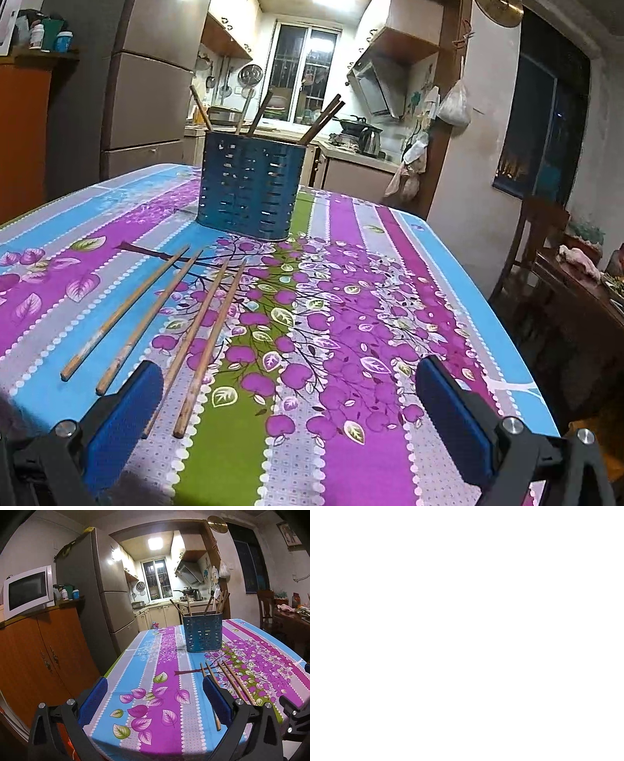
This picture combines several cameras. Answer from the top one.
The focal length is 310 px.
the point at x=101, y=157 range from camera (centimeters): 82.9
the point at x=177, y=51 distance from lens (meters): 1.005
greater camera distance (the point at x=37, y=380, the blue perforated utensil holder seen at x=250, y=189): blue perforated utensil holder seen at x=250, y=189
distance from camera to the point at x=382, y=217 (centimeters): 71.9
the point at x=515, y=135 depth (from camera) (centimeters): 147.2
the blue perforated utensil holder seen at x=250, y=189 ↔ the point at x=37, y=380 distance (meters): 0.341
